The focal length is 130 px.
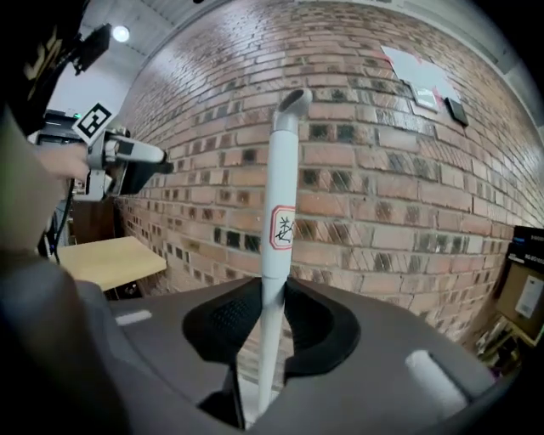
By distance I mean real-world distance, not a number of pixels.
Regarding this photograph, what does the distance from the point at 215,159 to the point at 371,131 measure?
1.418ft

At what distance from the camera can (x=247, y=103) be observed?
1.042 feet

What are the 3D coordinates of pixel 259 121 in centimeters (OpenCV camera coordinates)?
(-4.0, -26.0, 30.9)

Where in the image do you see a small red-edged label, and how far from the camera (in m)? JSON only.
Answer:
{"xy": [282, 228], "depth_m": 0.093}

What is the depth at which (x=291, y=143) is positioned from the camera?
3.50 inches

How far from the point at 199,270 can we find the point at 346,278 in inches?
18.76

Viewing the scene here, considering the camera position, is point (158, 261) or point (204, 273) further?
point (158, 261)

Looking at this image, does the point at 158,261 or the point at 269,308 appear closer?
the point at 269,308

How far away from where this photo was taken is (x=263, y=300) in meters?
0.10

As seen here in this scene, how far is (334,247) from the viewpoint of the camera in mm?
272

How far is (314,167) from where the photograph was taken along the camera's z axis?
27.5cm

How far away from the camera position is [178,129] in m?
0.43

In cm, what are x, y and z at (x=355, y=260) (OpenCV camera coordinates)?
(18.7, 10.3, 25.8)

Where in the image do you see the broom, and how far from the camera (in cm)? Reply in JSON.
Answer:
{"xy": [280, 183], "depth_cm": 9.0}

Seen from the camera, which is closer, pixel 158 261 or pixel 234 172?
pixel 234 172

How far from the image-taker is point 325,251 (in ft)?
0.92

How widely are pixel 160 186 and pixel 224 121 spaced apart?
432 mm

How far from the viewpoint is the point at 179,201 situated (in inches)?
16.87

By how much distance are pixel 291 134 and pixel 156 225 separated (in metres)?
0.74

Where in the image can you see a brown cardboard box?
(520, 292)
